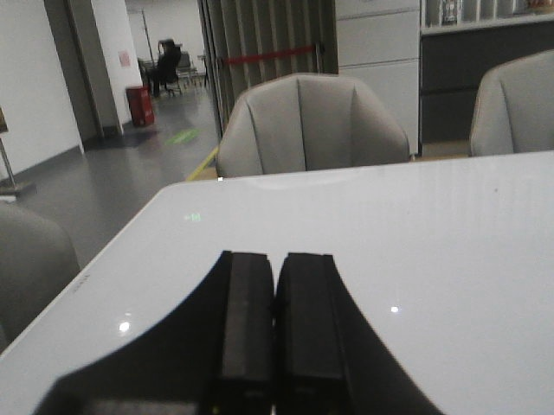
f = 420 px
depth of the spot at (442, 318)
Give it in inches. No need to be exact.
16 in
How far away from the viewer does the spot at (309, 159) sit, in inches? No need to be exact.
47 in
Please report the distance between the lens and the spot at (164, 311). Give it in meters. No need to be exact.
0.48 m
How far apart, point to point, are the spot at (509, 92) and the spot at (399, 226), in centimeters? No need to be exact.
60 cm
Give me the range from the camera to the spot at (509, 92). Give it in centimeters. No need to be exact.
100 cm
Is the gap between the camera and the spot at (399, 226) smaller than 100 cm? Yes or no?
Yes
